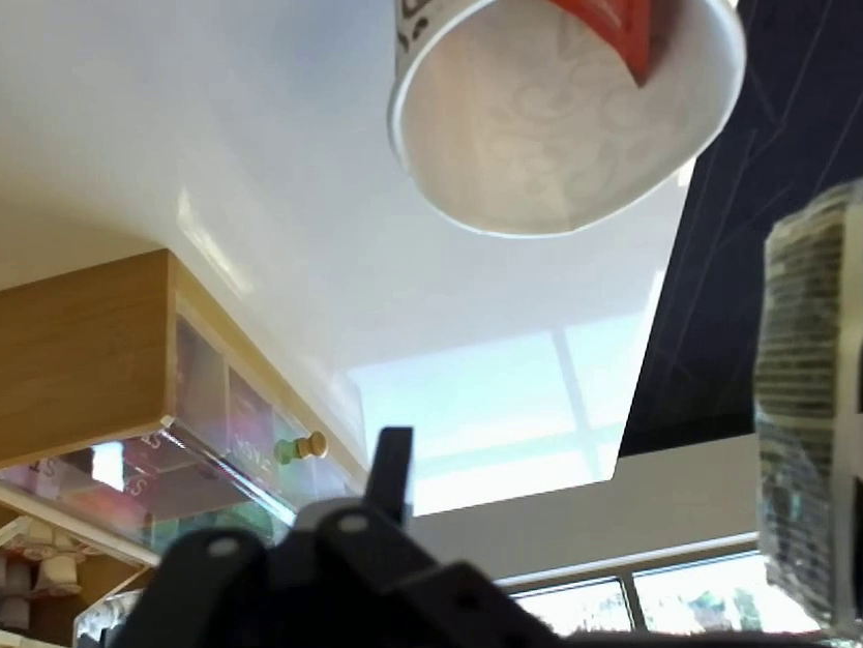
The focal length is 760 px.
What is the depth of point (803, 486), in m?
0.144
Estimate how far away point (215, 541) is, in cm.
11.1
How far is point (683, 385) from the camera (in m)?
2.600
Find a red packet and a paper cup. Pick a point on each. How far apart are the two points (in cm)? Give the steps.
Red packet: pixel (631, 37), depth ≈ 21.5 cm
Paper cup: pixel (535, 141), depth ≈ 23.5 cm
Offset in the image plane ≈ 3.4 cm
Depth offset = 23.5 - 21.5 = 2.0 cm
Straight-line distance = sqrt(offset in the image plane^2 + depth offset^2) = sqrt(3.4^2 + 2.0^2) = 3.9 cm
